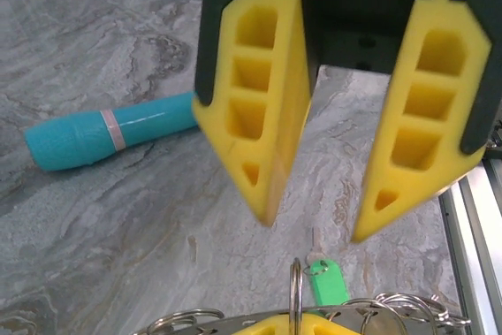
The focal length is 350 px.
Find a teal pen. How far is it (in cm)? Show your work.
Position in the image: (75, 140)
Opposite edges: (107, 110), (117, 151)
Apparent size = √((117 - 107)² + (151 - 110)²) = 42 px
Actual size ≈ 3.6 cm
Distance = focal length × actual size / apparent size = 350 × 3.6 / 42 = 30.0 cm
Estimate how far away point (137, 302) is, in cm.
23.4
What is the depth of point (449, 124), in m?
0.085
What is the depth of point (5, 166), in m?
0.312
